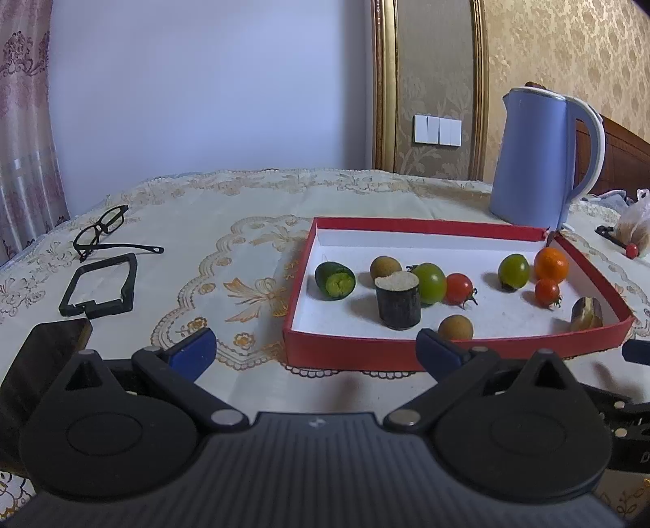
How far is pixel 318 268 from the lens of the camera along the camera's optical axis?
0.26 metres

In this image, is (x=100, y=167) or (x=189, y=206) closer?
(x=189, y=206)

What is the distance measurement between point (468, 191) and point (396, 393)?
1.729 ft

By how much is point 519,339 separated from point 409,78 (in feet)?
2.88

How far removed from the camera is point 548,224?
1.257ft

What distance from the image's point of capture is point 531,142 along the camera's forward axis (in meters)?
0.35

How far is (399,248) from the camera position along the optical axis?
0.34 meters

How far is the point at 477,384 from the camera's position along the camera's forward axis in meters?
0.07

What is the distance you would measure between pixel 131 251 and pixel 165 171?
0.71m

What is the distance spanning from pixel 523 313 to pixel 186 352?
26.9 centimetres

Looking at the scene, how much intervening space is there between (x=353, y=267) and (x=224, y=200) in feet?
1.02

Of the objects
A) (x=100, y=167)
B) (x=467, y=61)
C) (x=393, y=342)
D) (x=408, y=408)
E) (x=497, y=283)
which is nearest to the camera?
(x=408, y=408)

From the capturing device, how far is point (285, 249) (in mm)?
342

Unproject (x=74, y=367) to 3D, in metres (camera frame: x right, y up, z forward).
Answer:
(-0.076, -0.035, 0.068)

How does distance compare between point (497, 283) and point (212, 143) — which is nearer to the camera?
point (497, 283)

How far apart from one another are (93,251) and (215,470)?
1.426 feet

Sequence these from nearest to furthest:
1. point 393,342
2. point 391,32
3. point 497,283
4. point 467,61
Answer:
point 393,342
point 497,283
point 391,32
point 467,61

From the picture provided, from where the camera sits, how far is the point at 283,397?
17.1 centimetres

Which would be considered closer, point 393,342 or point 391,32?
point 393,342

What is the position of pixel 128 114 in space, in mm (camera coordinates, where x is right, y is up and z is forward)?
(-656, 495, 819)

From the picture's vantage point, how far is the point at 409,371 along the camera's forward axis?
186 mm

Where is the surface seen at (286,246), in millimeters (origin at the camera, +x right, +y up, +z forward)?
(-35, 12, 350)

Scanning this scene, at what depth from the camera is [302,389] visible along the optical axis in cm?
17.7
